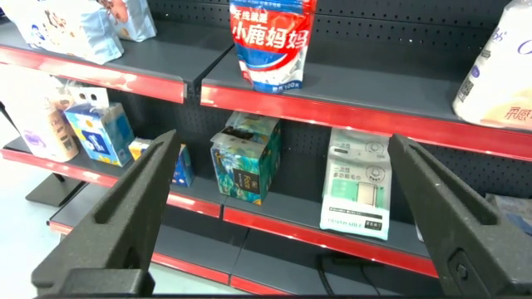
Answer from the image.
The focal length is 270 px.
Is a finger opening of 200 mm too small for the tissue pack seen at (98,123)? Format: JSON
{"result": false}
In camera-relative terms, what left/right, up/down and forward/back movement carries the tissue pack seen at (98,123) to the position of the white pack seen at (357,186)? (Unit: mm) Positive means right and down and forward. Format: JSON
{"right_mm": 702, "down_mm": 169, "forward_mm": -37}
